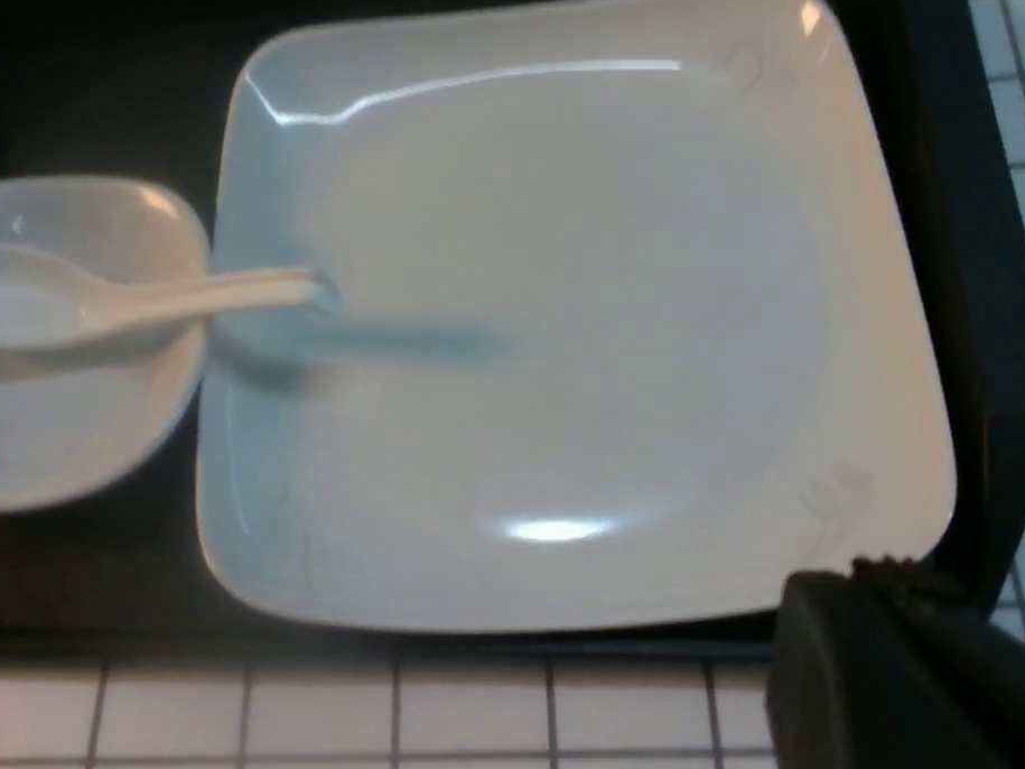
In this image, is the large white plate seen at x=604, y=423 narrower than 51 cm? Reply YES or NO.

YES.

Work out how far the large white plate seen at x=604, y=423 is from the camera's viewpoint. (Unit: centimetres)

35.2 cm, roughly.

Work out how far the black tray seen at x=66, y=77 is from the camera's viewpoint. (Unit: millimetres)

Maybe 454 mm.

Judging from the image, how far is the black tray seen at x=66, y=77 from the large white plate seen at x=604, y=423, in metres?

Best guess: 0.290 m.

